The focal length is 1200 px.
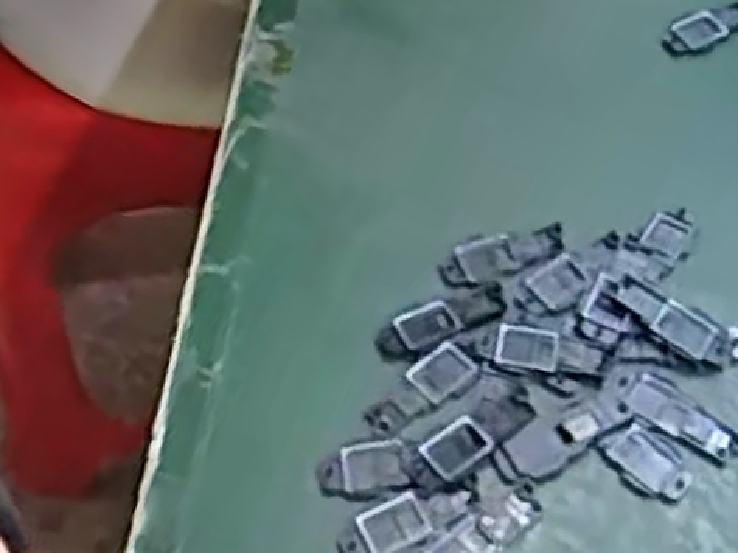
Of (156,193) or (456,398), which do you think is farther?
(156,193)

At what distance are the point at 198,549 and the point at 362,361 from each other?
7.0cm

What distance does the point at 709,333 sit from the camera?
1.142 feet

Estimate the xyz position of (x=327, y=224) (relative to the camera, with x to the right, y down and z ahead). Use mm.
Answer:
(-13, -16, 378)

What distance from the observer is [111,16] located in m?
0.70

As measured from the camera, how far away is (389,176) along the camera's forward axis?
39.0 centimetres

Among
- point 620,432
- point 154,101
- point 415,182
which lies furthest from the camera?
point 154,101

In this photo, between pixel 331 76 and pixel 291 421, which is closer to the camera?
pixel 291 421

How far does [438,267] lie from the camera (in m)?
0.37

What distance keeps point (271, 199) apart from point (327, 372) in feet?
0.22

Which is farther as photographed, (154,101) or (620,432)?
(154,101)

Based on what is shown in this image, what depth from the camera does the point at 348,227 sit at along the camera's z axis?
37.8cm

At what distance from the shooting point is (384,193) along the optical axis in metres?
0.39

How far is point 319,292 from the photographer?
1.192 feet

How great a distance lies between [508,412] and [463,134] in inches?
4.20

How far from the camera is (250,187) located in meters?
0.39

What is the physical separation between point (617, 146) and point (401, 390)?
115 mm

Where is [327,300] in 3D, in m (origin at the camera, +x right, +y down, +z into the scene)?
(-0.012, 0.007, 0.362)

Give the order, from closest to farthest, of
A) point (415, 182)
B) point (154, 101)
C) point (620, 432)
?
point (620, 432) < point (415, 182) < point (154, 101)

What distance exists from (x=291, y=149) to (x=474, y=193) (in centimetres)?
6.2

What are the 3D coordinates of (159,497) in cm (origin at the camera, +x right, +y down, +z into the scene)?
(-5.6, 5.9, 33.1)

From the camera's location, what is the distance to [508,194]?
381mm

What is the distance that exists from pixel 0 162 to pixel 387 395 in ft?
1.86
